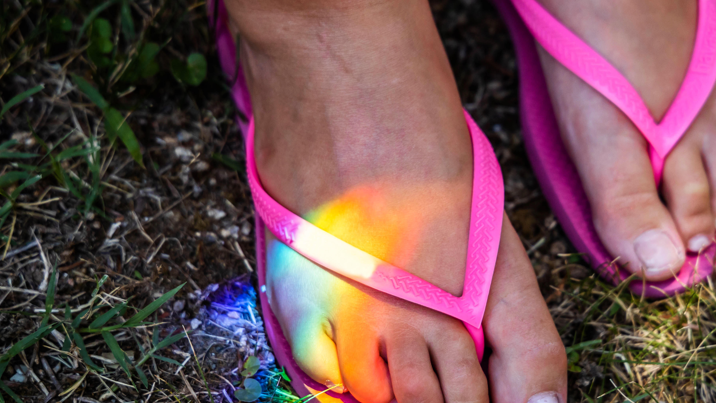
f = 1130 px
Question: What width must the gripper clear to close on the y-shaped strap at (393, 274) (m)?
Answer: 0.077 m

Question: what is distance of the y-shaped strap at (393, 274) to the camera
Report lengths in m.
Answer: 0.367 m

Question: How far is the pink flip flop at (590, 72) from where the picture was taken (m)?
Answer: 0.413 m

